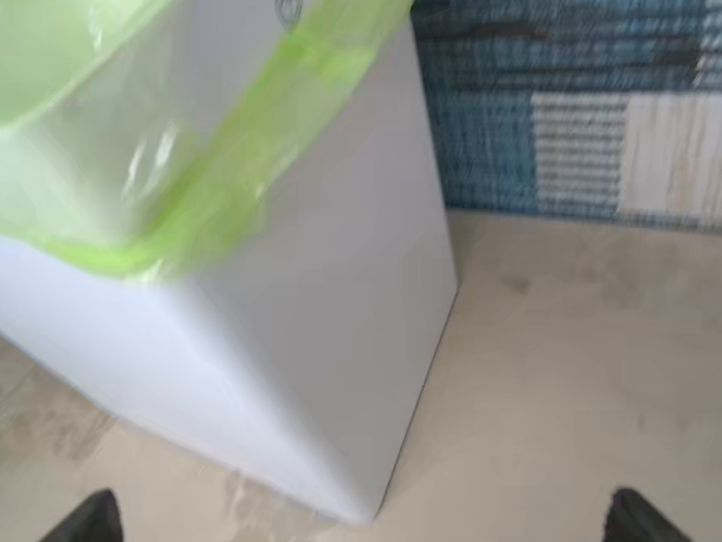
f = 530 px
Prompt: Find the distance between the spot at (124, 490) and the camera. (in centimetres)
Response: Roughly 43 centimetres.

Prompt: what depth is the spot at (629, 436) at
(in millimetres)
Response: 350 millimetres from the camera.

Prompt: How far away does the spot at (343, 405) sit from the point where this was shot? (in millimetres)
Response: 288 millimetres from the camera.

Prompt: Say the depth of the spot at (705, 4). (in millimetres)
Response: Maybe 319 millimetres.

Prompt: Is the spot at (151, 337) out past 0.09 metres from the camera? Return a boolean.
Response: true

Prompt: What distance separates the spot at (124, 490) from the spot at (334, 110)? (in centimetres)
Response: Just about 37 centimetres.

